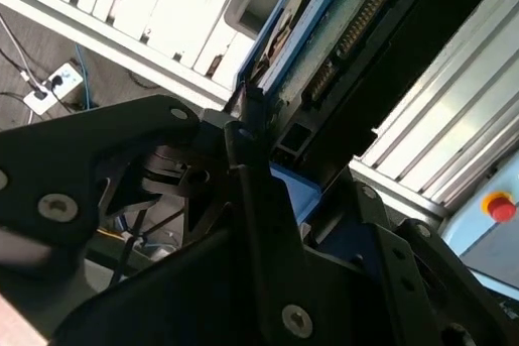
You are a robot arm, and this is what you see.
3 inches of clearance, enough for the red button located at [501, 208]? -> Yes
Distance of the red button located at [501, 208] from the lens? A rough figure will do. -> I'd say 0.48 meters.
